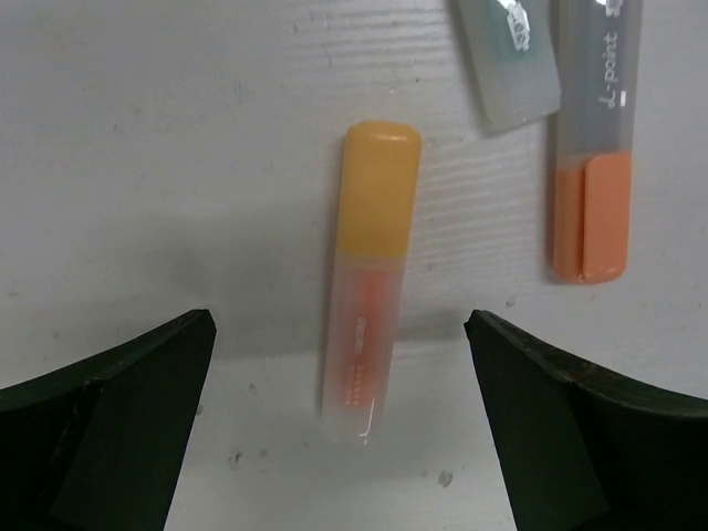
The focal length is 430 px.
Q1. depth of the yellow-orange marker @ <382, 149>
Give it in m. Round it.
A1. about 0.13 meters

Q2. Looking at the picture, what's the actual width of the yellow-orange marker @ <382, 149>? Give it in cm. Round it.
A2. about 2 centimeters

